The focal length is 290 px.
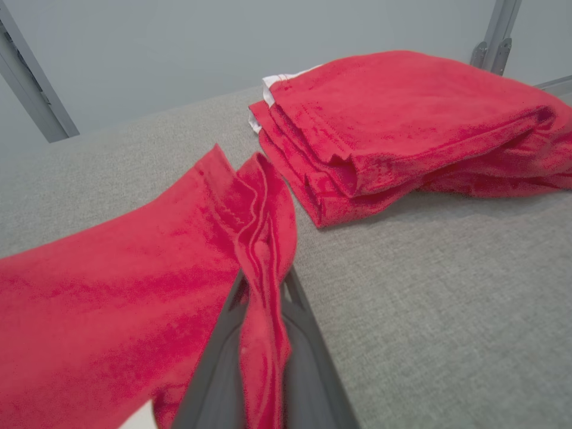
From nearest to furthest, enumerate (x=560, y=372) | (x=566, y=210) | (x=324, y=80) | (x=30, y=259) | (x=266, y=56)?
1. (x=560, y=372)
2. (x=30, y=259)
3. (x=566, y=210)
4. (x=324, y=80)
5. (x=266, y=56)

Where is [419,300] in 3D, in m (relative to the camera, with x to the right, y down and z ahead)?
(0.055, 0.036, 0.124)

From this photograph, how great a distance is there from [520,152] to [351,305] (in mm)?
112

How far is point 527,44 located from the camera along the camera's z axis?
809 millimetres

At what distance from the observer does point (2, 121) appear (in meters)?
0.506

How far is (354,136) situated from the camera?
0.176 m

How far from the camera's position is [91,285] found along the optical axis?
4.49 inches

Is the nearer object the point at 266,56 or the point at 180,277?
the point at 180,277

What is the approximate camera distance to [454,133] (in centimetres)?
14.7

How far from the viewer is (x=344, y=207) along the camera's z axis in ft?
0.478

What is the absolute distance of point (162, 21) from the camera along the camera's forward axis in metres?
0.518

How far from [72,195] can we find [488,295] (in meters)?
0.242

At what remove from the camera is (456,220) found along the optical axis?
156mm

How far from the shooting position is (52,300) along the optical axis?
111 mm

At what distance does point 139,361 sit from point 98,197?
0.440ft

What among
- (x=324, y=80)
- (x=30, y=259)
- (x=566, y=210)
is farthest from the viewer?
(x=324, y=80)

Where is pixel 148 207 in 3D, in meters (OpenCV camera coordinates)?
(-0.072, -0.004, 0.149)

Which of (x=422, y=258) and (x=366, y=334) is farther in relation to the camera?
(x=422, y=258)

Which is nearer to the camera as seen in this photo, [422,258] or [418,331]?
[418,331]

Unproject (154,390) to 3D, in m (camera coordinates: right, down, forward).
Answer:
(-0.043, 0.057, 0.088)

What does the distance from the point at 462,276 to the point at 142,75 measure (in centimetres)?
61.9

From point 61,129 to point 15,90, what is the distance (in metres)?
0.093

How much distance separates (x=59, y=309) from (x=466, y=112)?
209 millimetres
